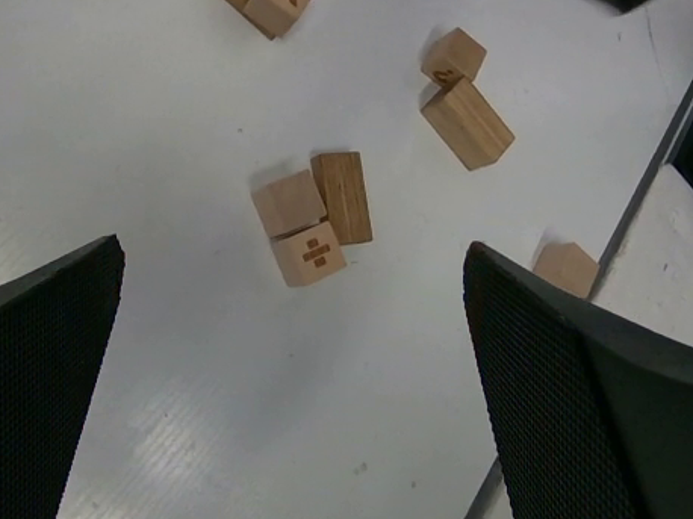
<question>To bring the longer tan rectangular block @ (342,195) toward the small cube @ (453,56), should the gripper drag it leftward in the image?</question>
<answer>no</answer>
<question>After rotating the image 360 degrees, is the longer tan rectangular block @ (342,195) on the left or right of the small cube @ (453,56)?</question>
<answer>left</answer>
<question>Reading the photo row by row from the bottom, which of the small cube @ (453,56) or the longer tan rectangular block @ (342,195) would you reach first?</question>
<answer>the longer tan rectangular block</answer>
